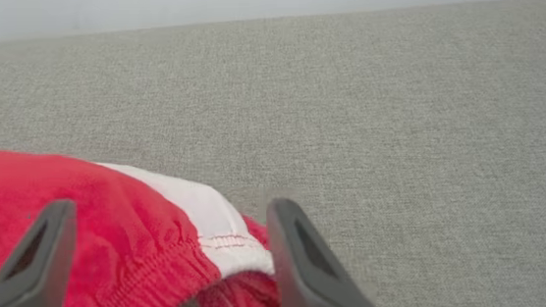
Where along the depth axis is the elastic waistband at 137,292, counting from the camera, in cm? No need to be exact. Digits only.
14

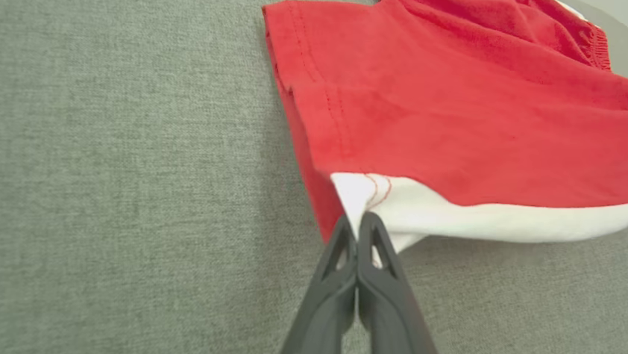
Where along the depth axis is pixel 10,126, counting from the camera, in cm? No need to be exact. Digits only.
13

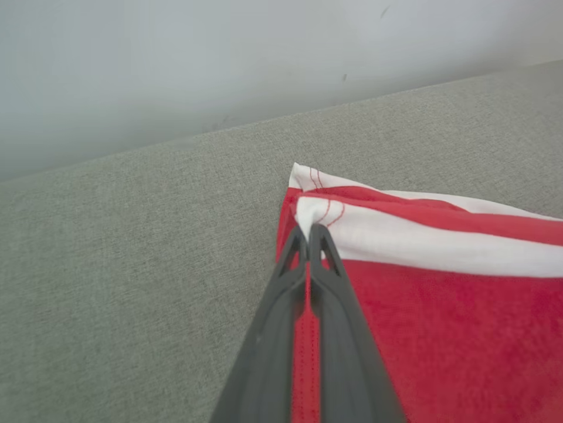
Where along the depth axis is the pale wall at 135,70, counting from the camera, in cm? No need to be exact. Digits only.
27

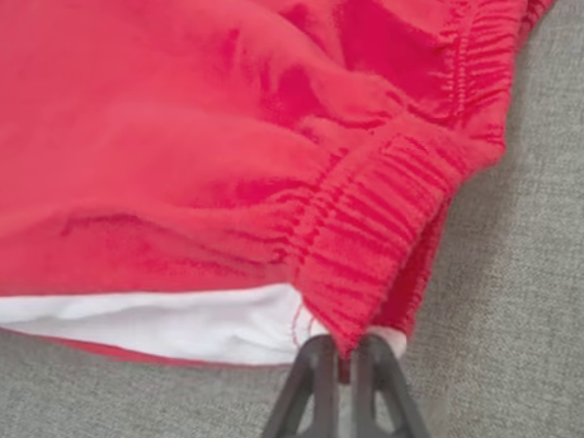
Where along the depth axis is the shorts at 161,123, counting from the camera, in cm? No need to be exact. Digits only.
18

